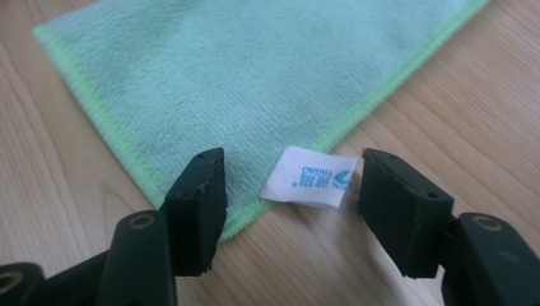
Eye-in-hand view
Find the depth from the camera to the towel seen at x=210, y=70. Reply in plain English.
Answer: 0.117m from the camera.
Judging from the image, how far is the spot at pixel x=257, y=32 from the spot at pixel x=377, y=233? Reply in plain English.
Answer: roughly 0.097m
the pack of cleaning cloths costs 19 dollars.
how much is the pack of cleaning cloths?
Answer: it costs 19 dollars.
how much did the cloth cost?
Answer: i can't tell its price from the photo.
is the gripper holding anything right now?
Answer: nothing firmly, it's open around the tag
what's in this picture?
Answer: a light green cloth with a small white tag lies on a wood-grain surface, with black gripper fingers on either side of the tag.
